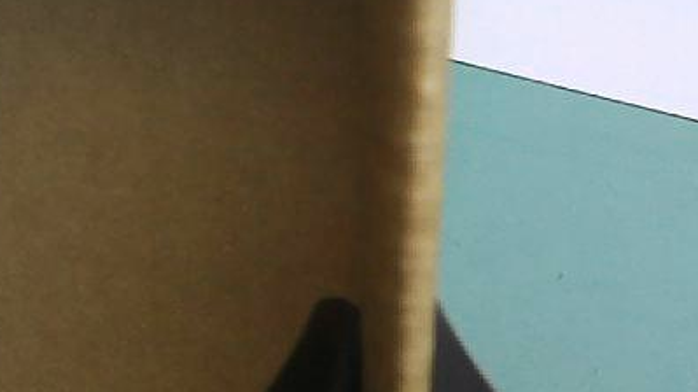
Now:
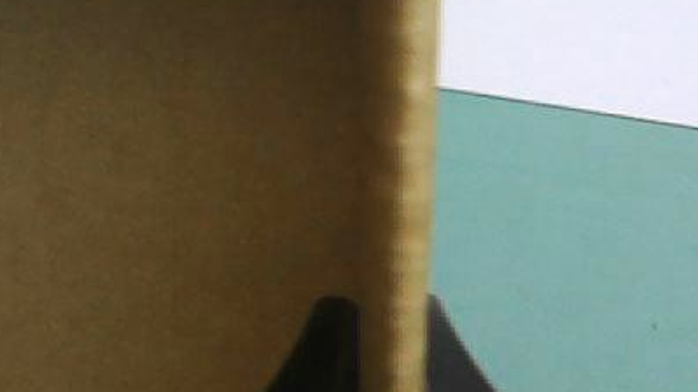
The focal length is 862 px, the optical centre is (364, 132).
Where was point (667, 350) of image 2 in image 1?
[560, 298]
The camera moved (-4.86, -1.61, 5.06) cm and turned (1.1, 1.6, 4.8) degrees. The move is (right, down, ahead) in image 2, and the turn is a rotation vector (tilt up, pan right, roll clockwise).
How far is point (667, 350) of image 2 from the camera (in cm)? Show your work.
Same point in image 1: (560, 298)
Lens distortion: small
Corrected for the turn = (560, 298) rotated by (-1.1, -1.6, -4.8) degrees = (549, 298)
Parallax in x = 549 − 667 = -118 px
Pixels from centre = 549 − 364 = 185 px
Depth = (focal length × move right − pixels from centre × move ahead) ÷ parallax = (862 × (-4.86) − 185 × 5.06) ÷ (-118) = (-4189.32 − 936.1) ÷ (-118) = -5125.42 ÷ (-118) = 43.4 cm
